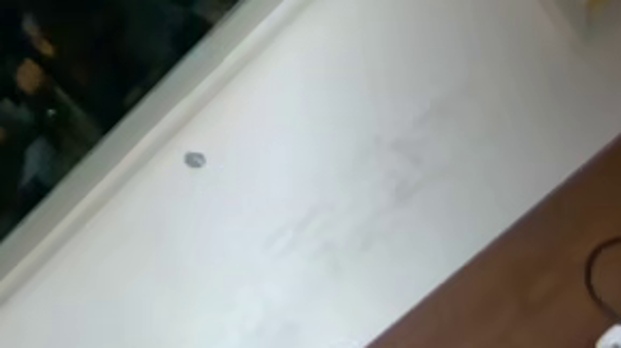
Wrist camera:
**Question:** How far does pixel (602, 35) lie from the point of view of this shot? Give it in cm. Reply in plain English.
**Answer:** Looking through the camera, pixel (602, 35) is about 73.9 cm away.

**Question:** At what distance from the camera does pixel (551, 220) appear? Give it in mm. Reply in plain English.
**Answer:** The depth of pixel (551, 220) is 791 mm.

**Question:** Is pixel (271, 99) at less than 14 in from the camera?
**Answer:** no

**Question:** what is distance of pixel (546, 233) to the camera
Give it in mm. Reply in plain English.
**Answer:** Along the camera's viewing axis, pixel (546, 233) is 783 mm out.

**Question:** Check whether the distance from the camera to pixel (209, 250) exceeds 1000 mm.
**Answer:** no

